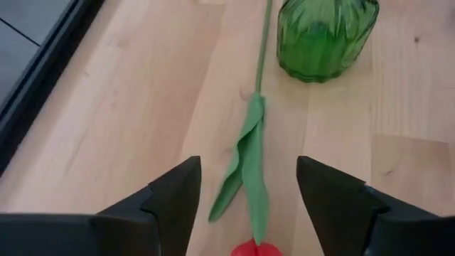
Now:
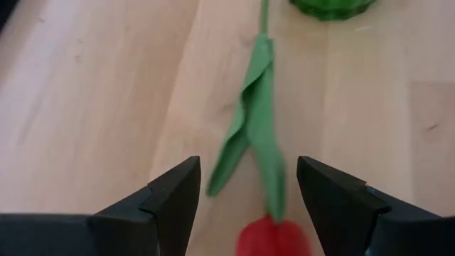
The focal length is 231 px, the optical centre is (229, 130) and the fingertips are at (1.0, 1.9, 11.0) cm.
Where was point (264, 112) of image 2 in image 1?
[255, 157]
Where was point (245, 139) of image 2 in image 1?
[240, 178]
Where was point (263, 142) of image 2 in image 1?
[253, 181]
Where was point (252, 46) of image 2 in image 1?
[248, 102]
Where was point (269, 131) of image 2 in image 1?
[258, 173]
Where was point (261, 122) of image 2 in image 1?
[253, 165]
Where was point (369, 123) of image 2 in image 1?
[339, 167]
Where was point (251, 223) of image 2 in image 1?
[240, 245]
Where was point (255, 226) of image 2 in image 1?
[243, 247]
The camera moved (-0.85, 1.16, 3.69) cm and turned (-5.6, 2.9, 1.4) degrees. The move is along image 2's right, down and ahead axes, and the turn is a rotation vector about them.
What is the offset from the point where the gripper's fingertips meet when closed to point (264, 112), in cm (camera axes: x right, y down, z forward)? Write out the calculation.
In image 1: (255, 157)
Lens distortion: small
Without the rotation = (255, 157) rotated by (5.6, -2.9, -1.4) degrees = (243, 134)
Disparity in y = 134 - 112 = 22 px
Pixels from centre = 134 - 130 = 4 px
Depth = (focal length * move down - pixels from centre * move ahead) / disparity = (231 * 1.16 - 4 * 3.69) / 22 = (267.96 - 14.76) / 22 = 253.2 / 22 = 11.5 cm
Right of the camera = (x - centre x) * depth / focal length = (264 - 229) * 11.5 / 231 = 1.7 cm
Down from the camera = (y - centre y) * depth / focal length = (112 - 130) * 11.5 / 231 = -0.9 cm
Offset = (right, down, depth) - fingertips = (1.7, -0.9, 11.5) - (1.0, 1.9, 11.0) = (0.7, -2.8, 0.5) cm
Between the fingers? no
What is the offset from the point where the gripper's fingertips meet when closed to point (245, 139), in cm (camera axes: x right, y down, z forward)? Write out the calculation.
In image 1: (240, 178)
Lens distortion: small
Without the rotation = (240, 178) rotated by (5.6, -2.9, -1.4) degrees = (229, 155)
Disparity in x = 229 - 245 = -16 px
Pixels from centre = 229 - 229 = 0 px
Depth = (focal length * move right - pixels from centre * move ahead) / disparity = (231 * (-0.85) - 0 * 3.69) / (-16) = (-196.35 - 0) / (-16) = -196.35 / (-16) = 12.3 cm
Right of the camera = (x - centre x) * depth / focal length = (245 - 229) * 12.3 / 231 = 0.9 cm
Down from the camera = (y - centre y) * depth / focal length = (139 - 130) * 12.3 / 231 = 0.5 cm
Offset = (right, down, depth) - fingertips = (0.9, 0.5, 12.3) - (1.0, 1.9, 11.0) = (-0.1, -1.4, 1.3) cm
Between the fingers? no
